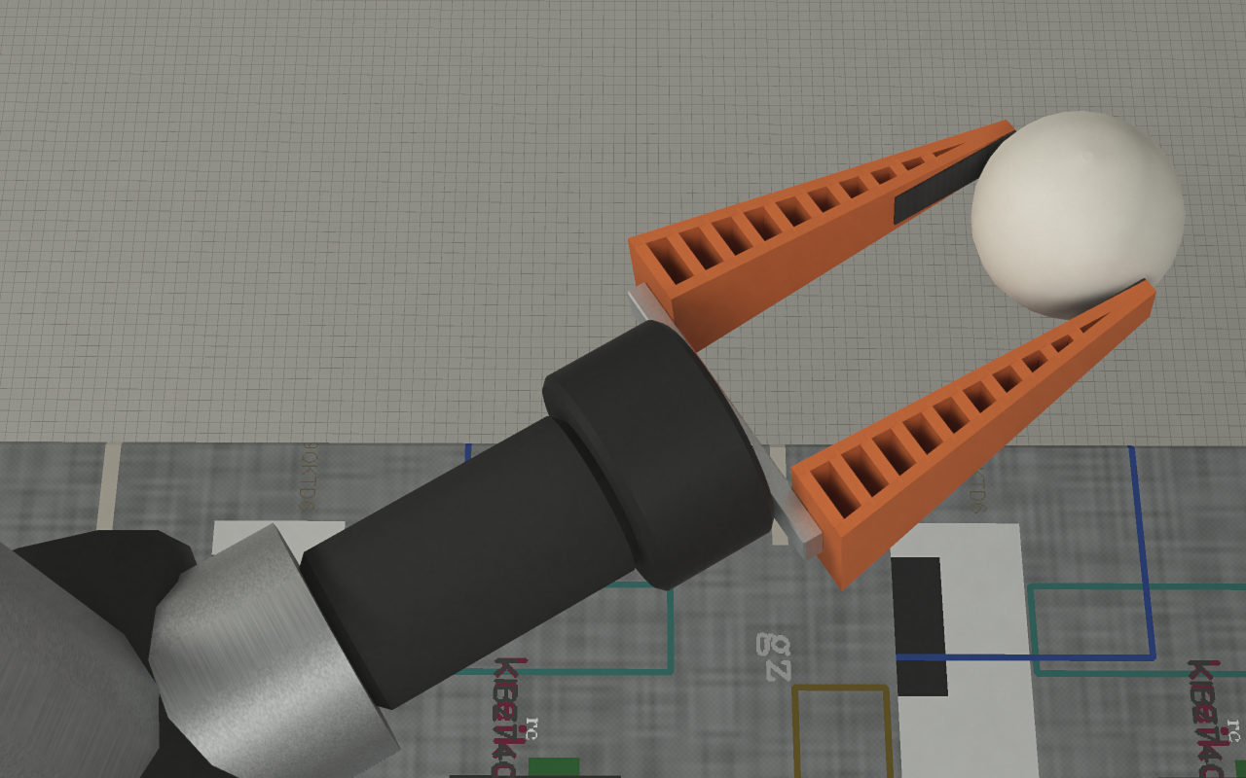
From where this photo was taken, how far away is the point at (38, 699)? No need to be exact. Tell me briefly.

It's roughly 41 centimeters from the lens.

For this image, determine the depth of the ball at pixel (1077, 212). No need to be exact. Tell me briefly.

Around 51 centimeters.

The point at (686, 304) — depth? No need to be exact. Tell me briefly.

Roughly 52 centimeters.

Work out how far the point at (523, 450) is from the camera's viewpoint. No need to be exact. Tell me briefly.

The point at (523, 450) sits about 50 centimeters away.

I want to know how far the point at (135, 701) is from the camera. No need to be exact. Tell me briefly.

It's about 45 centimeters away.

